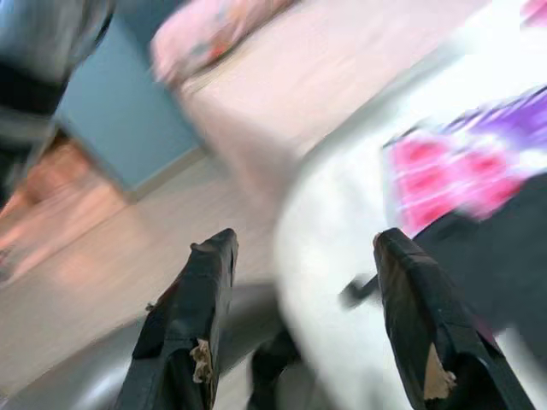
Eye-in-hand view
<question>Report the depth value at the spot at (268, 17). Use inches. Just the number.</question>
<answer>39.4</answer>
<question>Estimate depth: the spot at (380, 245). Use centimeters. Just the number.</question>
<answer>10.0</answer>
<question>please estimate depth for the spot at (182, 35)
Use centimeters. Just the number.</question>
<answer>99.3</answer>
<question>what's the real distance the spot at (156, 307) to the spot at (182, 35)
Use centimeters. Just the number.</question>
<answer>107.3</answer>
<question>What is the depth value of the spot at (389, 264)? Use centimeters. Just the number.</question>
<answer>9.3</answer>
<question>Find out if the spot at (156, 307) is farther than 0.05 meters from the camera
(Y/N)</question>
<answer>Y</answer>
